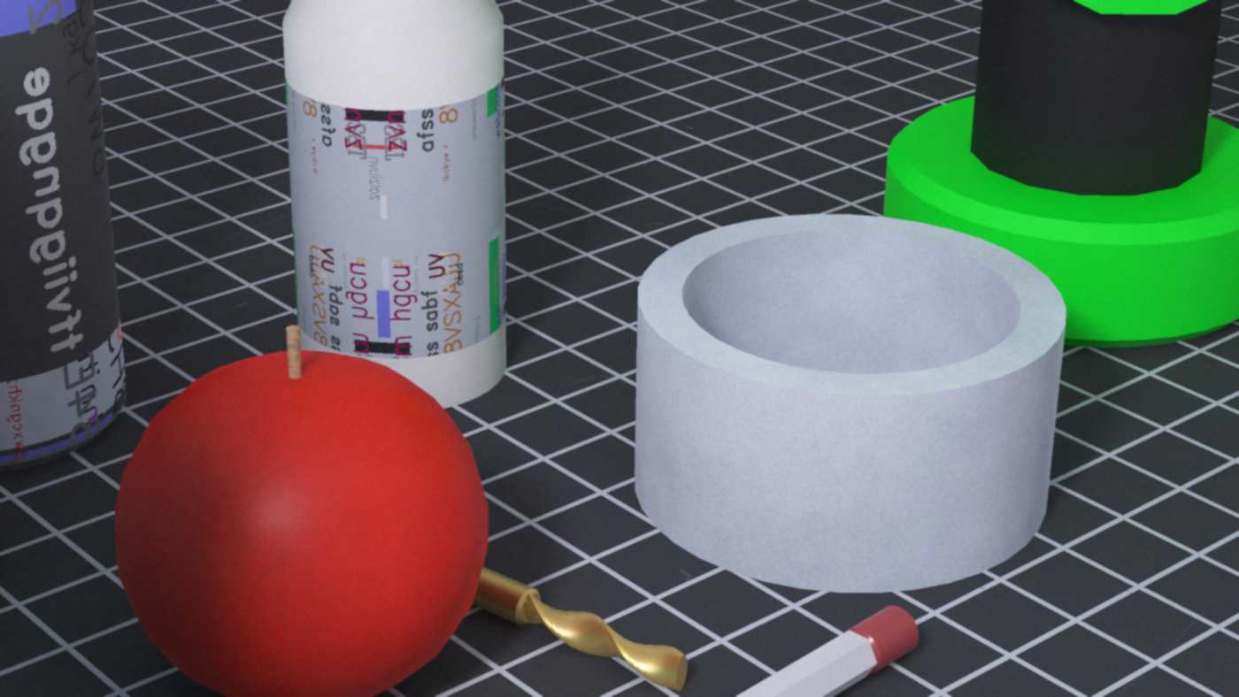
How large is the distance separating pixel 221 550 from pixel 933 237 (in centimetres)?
20.8

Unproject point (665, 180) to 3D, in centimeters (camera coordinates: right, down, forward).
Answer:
(1.4, -5.1, 73.3)

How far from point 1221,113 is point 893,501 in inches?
12.90

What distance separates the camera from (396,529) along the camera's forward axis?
45.1 cm

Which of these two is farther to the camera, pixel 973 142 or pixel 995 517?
pixel 973 142

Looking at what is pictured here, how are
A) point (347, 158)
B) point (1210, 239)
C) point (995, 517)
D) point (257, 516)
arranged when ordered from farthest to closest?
point (1210, 239), point (347, 158), point (995, 517), point (257, 516)

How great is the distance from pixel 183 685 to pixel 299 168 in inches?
5.67

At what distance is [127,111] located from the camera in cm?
78.1

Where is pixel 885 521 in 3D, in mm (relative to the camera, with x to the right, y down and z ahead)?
(57, 37, 517)

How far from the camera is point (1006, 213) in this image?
2.054 feet

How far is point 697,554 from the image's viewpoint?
0.537 meters

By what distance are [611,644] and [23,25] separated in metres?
0.184

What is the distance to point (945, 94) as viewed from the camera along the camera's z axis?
2.639 ft

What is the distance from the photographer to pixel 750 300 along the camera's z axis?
58.2 centimetres

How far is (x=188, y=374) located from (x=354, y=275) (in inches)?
2.38

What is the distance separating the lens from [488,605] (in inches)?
20.14

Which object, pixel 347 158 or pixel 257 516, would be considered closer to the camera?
pixel 257 516

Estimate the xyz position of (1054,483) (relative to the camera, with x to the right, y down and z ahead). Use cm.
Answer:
(10.2, 3.2, 56.9)

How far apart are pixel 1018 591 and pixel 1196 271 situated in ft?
0.453

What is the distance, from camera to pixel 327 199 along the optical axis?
0.576 metres

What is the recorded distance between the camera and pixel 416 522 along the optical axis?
45.3 cm

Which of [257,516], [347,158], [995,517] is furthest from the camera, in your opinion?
[347,158]

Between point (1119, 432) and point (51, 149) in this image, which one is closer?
point (51, 149)
